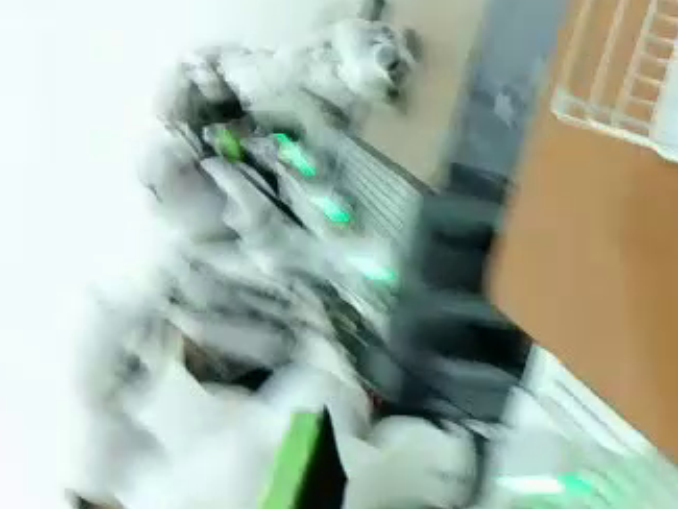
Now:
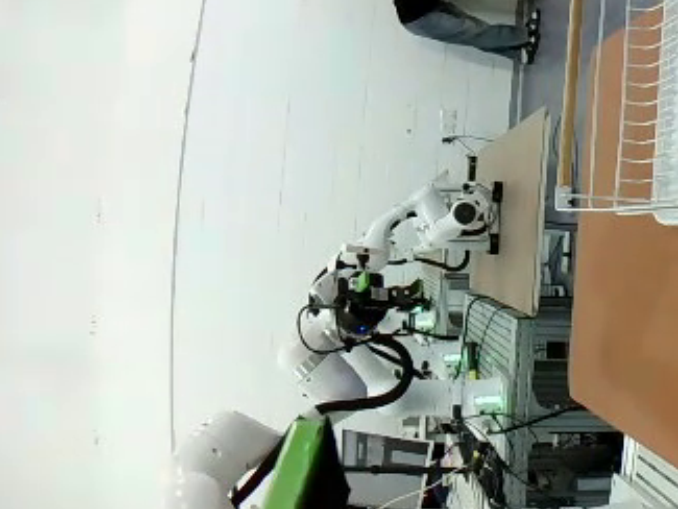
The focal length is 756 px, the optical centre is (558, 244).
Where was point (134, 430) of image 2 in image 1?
out of view
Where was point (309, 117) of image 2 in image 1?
out of view
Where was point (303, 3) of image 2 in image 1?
out of view
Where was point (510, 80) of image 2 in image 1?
out of view
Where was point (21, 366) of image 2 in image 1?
out of view
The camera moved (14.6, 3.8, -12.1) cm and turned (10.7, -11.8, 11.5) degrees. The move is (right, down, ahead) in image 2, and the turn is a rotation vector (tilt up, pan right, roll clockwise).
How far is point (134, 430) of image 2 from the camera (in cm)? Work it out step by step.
Same point in image 1: out of view, so can't triangulate
Depth ≈ 347.3 cm
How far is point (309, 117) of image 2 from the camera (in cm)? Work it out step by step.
Same point in image 1: out of view, so can't triangulate
Depth ≈ 380.2 cm
